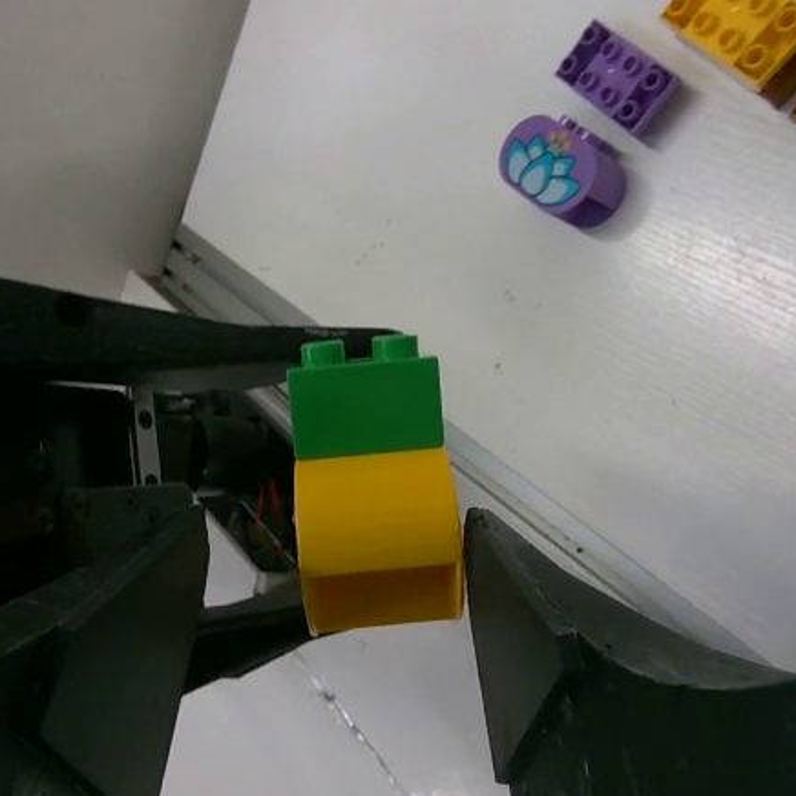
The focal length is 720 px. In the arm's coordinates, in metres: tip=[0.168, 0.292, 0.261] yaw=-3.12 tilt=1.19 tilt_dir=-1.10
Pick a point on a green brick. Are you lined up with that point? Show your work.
Green brick: pixel (358, 406)
Spot straight below the gripper: (759, 523)
Offset right in the image ≈ 0.006 m, ignoring height (the point only appears left of the landing spot because of the viewpoint)
Offset up in the image ≈ 0.025 m
Image right, in the arm's axes = (cos(yaw), sin(yaw)) = (cos(-3.12), sin(-3.12)) = (-1.000, -0.022)
Image up, in the arm's axes = (-sin(yaw), cos(yaw)) = (0.022, -1.000)
Move = offset right × image right + offset up × image up = 0.006 × (-1.000, -0.022) + 0.025 × (0.022, -1.000) = (-0.005, -0.025) m
Goal = tip + move = (0.168, 0.292) + (-0.005, -0.025) = (0.163, 0.267) m
Distance to move = √((-0.005)² + (-0.025)²) = 0.025 m
Lined up (within 0.02 m)? 0.025 ≥ 0.02, so no
